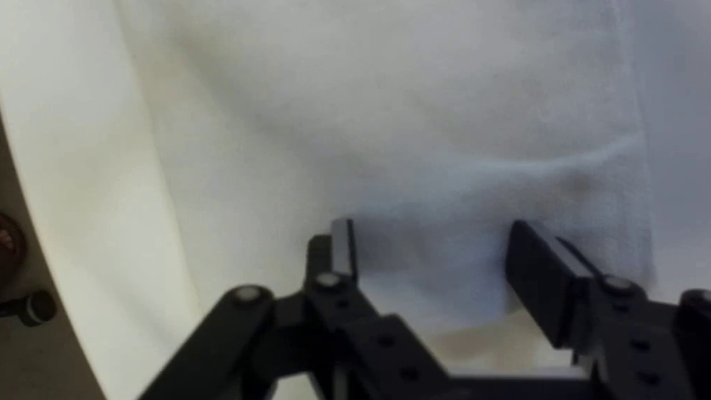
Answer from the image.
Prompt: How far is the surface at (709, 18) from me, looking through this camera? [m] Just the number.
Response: 0.149

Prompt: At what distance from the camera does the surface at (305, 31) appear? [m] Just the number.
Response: 0.153

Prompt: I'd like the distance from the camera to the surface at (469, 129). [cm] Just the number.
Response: 15.4

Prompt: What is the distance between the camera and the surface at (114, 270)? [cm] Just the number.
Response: 18.7

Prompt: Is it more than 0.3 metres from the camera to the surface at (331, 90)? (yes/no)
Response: No.

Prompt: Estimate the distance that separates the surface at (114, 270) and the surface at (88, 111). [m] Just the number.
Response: 0.058

